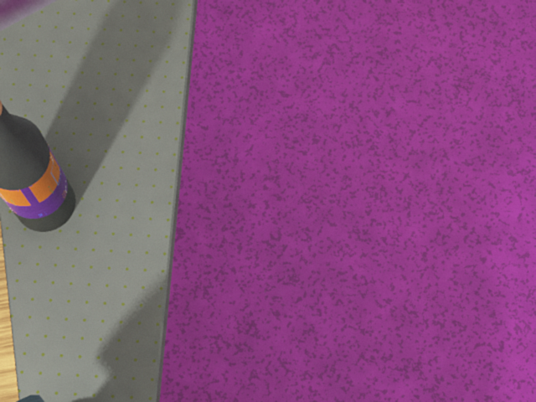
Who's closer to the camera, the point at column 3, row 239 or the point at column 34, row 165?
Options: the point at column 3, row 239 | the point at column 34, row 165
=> the point at column 34, row 165
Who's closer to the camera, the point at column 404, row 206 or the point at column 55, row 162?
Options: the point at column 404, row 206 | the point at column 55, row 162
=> the point at column 55, row 162
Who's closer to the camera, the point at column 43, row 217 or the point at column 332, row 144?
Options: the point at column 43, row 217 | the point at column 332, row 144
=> the point at column 43, row 217
